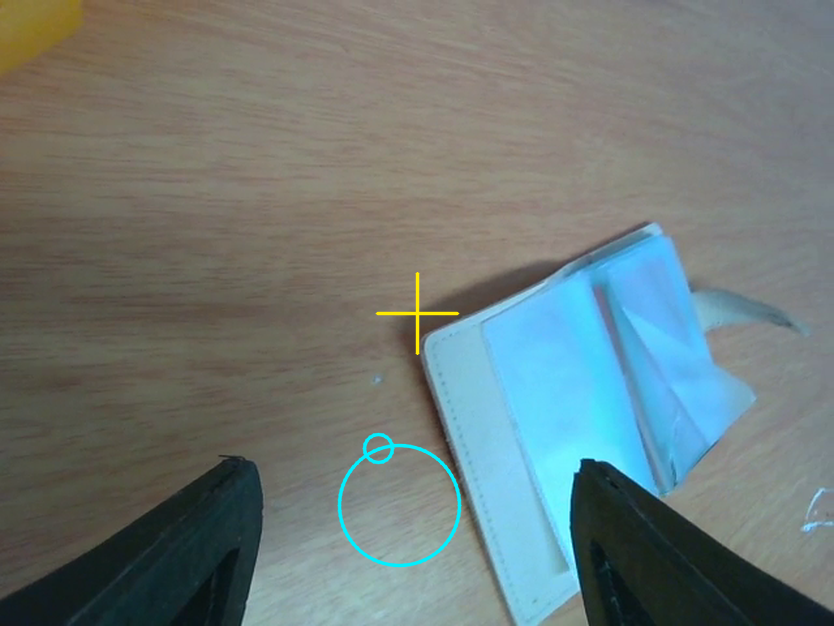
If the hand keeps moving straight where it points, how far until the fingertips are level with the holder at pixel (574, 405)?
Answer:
approx. 7.6cm
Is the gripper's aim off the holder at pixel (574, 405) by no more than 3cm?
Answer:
no
